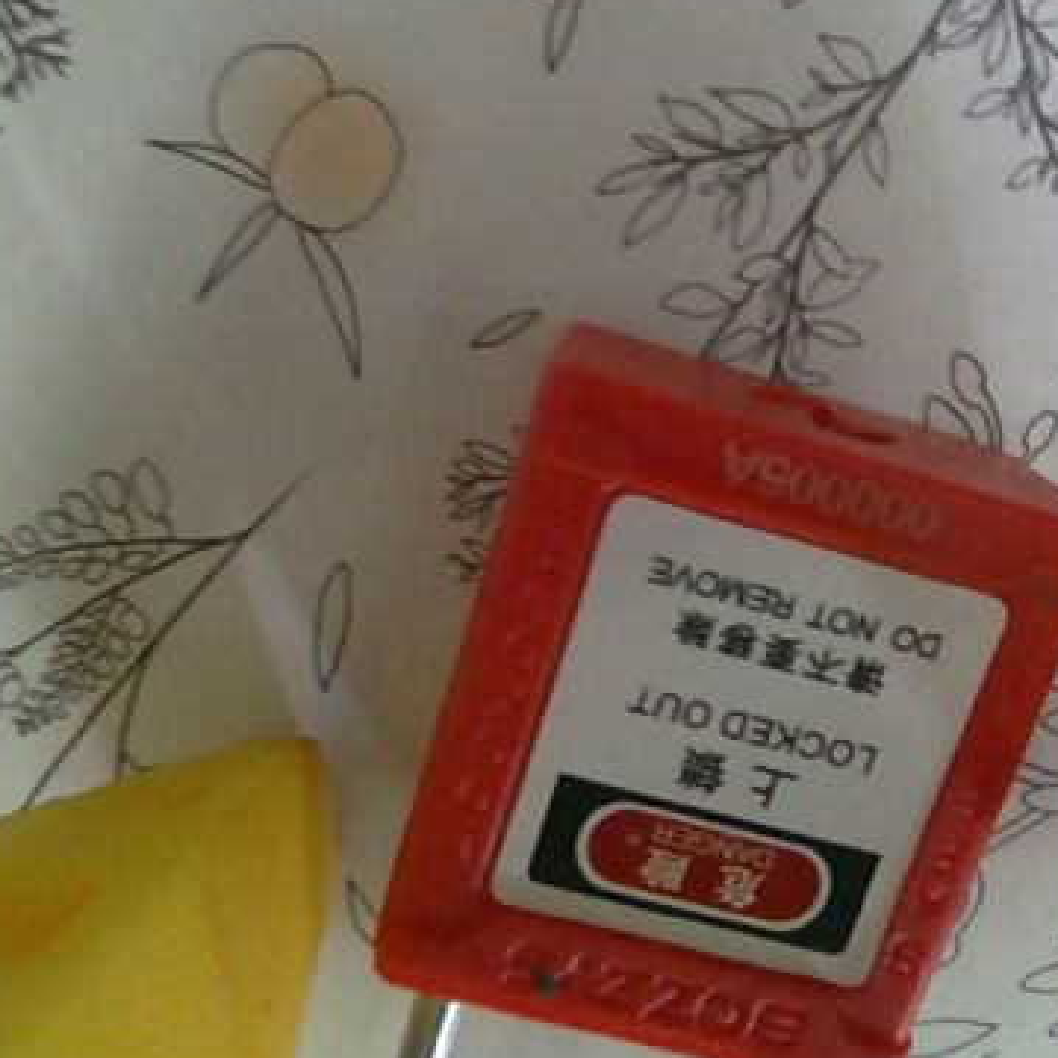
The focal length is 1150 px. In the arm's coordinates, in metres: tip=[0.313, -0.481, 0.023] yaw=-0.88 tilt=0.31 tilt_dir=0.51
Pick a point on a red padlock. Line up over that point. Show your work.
Red padlock: pixel (773, 620)
Spot straight below the gripper: (703, 784)
Gap right in the picture ≈ 0.004 m
Gap up in the picture ≈ 0.020 m
Picture right, in the arm's axes = (cos(yaw), sin(yaw)) = (cos(-0.88), sin(-0.88)) = (0.637, -0.771)
Picture up, in the arm's axes = (-sin(yaw), cos(yaw)) = (0.771, 0.637)
Move = gap right · picture right + gap up · picture up = 0.004 · (0.637, -0.771) + 0.020 · (0.771, 0.637) = (0.018, 0.010) m
Target = tip + move = (0.313, -0.481) + (0.018, 0.010) = (0.331, -0.471) m
Length of the move = √(0.018² + 0.010²) = 0.021 m
Lined up before moving (within 0.02 m)? 0.021 ≥ 0.02, so no
